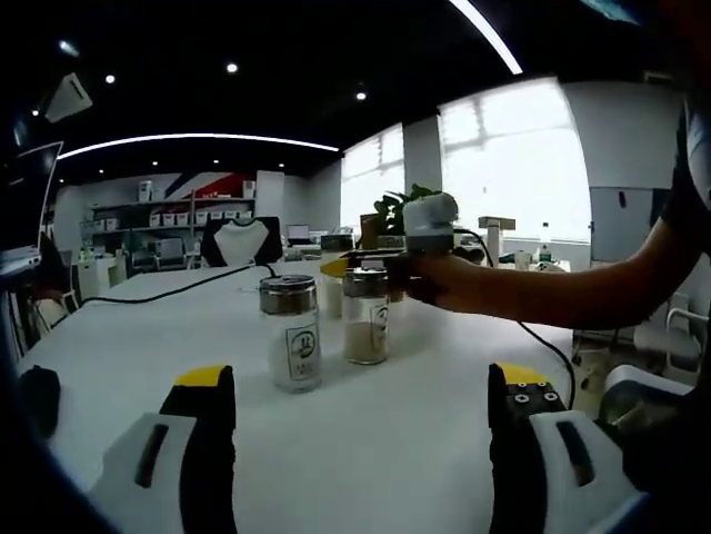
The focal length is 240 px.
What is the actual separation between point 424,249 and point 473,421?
0.679 ft

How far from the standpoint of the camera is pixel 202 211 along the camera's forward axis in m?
4.03

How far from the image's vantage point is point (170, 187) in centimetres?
361.9

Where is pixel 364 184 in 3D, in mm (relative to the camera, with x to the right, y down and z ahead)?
(30, -1419, 3909)

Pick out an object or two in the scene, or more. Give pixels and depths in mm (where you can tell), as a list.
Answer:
- beige-filled bottle [366,317]: 207 mm
- black cable [167,292]
- white-filled labelled bottle [292,334]: 157 mm

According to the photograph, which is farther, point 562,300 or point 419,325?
point 419,325

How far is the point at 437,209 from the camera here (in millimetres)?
268

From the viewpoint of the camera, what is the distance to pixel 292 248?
2.96 meters

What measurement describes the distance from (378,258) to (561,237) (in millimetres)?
2273

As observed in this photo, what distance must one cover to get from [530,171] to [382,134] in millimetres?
2480

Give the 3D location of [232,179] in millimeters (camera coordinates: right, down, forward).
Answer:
(-2955, -1944, 4447)

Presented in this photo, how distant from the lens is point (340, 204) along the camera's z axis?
4.49 meters

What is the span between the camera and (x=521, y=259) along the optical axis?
0.71 m

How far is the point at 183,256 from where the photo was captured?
3.33 meters

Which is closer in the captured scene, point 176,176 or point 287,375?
point 287,375

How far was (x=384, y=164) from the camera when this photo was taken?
3.48 m

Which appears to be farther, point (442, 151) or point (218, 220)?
point (442, 151)

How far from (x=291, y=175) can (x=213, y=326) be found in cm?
569.8
